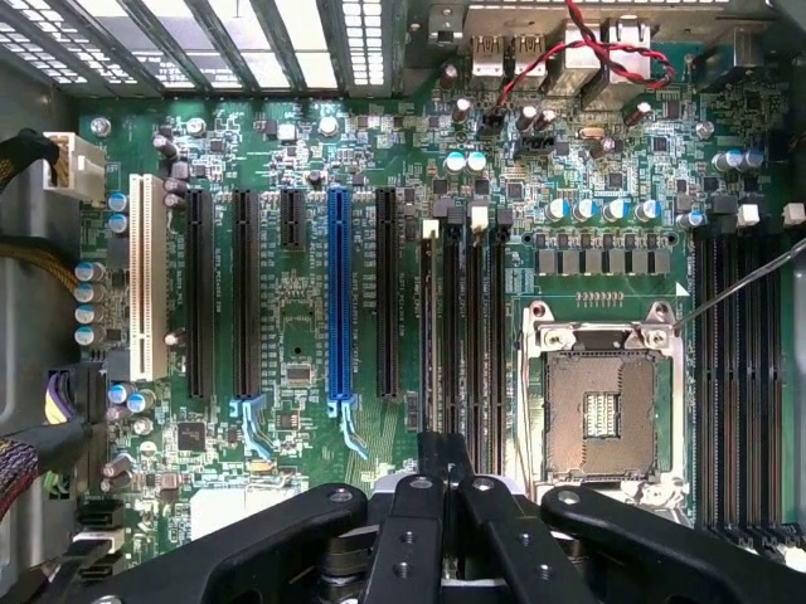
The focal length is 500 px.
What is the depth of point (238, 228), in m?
0.21
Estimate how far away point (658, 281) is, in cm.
22.3
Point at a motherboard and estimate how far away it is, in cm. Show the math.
Location: (325, 282)
Opposite edges: (78, 327), (694, 281)
Apparent size = √((694 − 78)² + (327 − 281)²) = 618 px
True size ≈ 27.2 cm
Distance = focal length × true size ÷ apparent size = 500 × 27.2 ÷ 618 = 22.0 cm
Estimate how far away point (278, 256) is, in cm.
22.0
